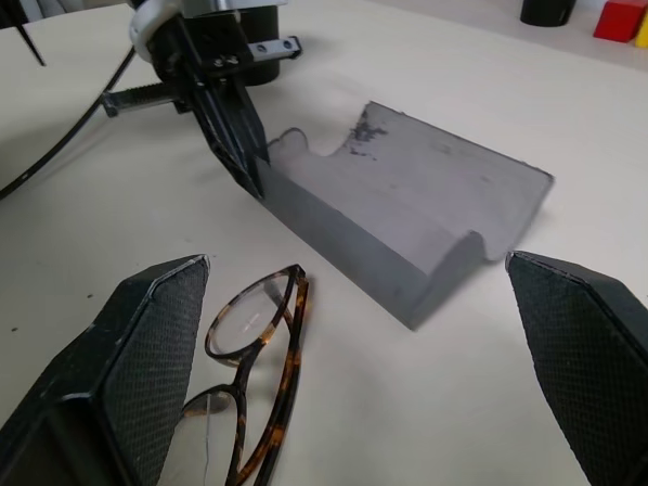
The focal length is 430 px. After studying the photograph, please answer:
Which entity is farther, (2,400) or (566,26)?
(566,26)

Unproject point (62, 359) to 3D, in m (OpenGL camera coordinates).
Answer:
(-0.037, -0.017, -0.060)

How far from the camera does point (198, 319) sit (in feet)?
0.309

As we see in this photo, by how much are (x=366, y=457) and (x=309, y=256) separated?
0.377 ft

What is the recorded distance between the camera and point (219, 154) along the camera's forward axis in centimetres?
25.7

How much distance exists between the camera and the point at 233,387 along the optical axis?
17.5 cm

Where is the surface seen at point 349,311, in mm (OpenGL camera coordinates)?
(13, -35, -216)

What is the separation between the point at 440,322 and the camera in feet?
0.680

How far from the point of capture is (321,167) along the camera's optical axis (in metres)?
0.312

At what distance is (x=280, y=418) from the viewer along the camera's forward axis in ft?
0.571

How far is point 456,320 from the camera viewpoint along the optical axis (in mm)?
207

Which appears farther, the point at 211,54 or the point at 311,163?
the point at 311,163

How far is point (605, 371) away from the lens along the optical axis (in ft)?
0.221

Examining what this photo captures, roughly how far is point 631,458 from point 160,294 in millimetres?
77

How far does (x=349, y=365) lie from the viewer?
0.193 metres

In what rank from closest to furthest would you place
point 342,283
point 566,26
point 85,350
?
point 85,350 → point 342,283 → point 566,26

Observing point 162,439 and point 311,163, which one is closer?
point 162,439

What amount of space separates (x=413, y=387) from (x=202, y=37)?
0.213 m

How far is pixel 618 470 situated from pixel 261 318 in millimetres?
169

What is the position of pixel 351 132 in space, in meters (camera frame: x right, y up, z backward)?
(0.022, 0.087, -0.338)

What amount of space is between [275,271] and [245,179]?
6.4 cm

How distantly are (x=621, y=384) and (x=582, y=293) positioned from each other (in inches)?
0.62

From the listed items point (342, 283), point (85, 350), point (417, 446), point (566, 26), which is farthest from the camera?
point (566, 26)
